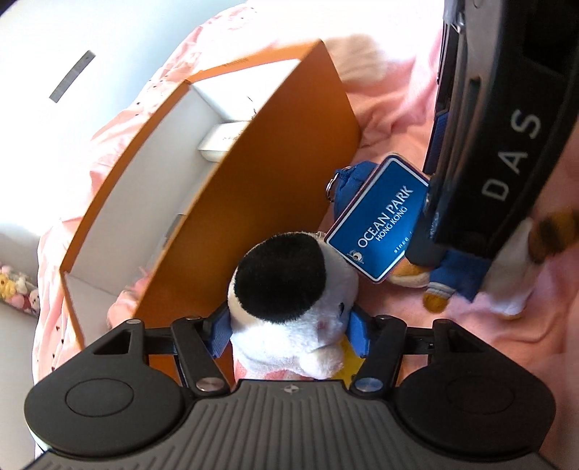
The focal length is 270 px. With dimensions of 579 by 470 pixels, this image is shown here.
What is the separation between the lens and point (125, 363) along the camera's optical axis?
0.06 metres

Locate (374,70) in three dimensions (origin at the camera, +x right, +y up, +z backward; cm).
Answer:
(9.2, 18.8, -24.3)

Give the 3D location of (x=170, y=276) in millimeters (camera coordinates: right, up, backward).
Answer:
(-71, -20, -148)

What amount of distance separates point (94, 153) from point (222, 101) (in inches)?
16.58

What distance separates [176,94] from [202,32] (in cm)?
100.2

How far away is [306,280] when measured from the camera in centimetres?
11.0

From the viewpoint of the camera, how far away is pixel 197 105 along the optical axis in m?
0.33

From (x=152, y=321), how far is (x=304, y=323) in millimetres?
97

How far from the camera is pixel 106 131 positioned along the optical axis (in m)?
0.52

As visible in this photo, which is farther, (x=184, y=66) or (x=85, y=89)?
(x=85, y=89)

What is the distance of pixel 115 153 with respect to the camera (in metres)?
0.51

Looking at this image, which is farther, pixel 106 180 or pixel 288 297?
pixel 106 180

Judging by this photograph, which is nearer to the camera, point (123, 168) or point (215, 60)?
point (123, 168)

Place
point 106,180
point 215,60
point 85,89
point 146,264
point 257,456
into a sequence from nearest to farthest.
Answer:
1. point 257,456
2. point 106,180
3. point 146,264
4. point 215,60
5. point 85,89

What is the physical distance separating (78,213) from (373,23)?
0.68 meters

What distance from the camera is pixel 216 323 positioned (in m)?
0.11

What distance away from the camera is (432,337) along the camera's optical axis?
8.4cm

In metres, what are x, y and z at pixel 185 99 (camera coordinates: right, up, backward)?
(-0.141, 0.193, -0.309)

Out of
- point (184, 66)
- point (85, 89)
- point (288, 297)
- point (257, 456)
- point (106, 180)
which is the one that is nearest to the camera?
point (257, 456)

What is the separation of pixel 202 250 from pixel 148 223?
0.703 feet

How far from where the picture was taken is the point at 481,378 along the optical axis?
2.05 inches

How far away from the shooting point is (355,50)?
251 mm

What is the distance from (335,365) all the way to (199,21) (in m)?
2.21
